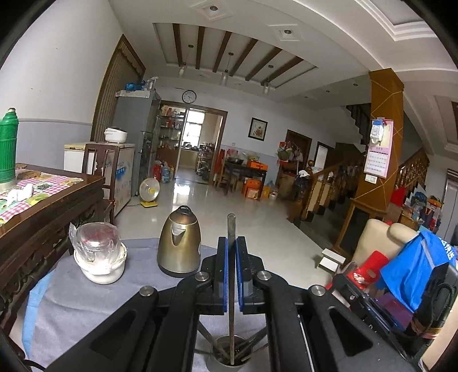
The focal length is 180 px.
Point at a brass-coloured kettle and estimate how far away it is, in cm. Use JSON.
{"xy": [179, 243], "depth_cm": 50.9}
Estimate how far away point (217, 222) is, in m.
2.532
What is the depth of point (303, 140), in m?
4.868
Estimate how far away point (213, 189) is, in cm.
423.5
